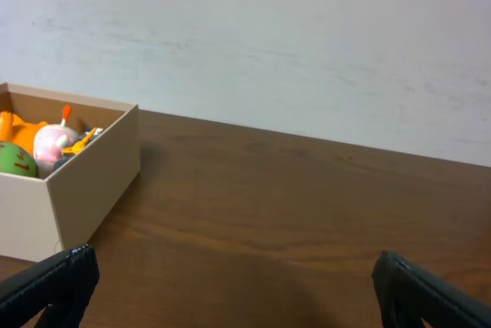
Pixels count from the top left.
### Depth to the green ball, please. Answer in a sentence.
It's roughly 10.5 inches from the lens.

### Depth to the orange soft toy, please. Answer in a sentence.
It's roughly 14.0 inches from the lens.

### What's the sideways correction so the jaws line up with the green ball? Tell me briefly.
Close to 8.4 inches to the left.

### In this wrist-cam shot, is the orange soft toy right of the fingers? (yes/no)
no

